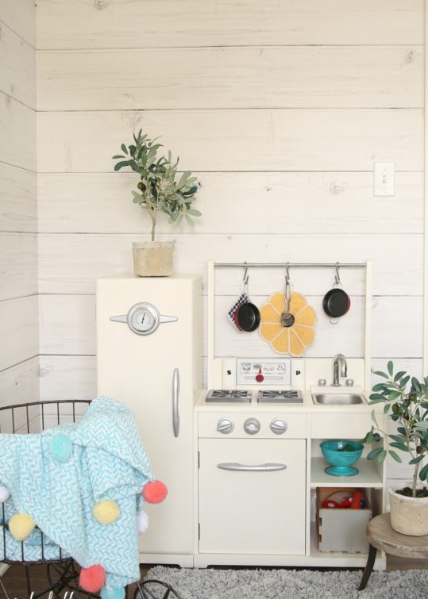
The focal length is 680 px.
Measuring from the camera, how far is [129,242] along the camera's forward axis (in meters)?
2.83

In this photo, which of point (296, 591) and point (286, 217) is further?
point (286, 217)

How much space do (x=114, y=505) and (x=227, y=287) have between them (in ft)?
4.36

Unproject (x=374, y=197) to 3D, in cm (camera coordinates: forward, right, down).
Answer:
(276, 65, -42)

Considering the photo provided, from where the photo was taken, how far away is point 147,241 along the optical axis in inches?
104

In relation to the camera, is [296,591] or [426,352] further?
[426,352]

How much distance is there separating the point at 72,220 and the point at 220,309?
2.36 ft

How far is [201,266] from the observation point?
111 inches

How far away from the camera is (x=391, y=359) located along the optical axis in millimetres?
2792

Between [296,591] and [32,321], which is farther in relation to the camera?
[32,321]

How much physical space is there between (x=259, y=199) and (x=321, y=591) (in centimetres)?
149

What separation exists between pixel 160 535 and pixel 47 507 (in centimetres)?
96

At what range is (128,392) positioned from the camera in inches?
96.7

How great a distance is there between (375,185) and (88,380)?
1.43m

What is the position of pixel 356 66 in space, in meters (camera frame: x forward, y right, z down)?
(2.74, 0.57, -0.94)

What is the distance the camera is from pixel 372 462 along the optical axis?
268cm

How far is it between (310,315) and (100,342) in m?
0.86

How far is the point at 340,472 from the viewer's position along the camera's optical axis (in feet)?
8.30

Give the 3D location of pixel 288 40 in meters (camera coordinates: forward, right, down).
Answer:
(2.75, 0.30, -1.05)

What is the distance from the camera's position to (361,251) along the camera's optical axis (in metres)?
2.77

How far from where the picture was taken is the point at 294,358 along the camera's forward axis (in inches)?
110
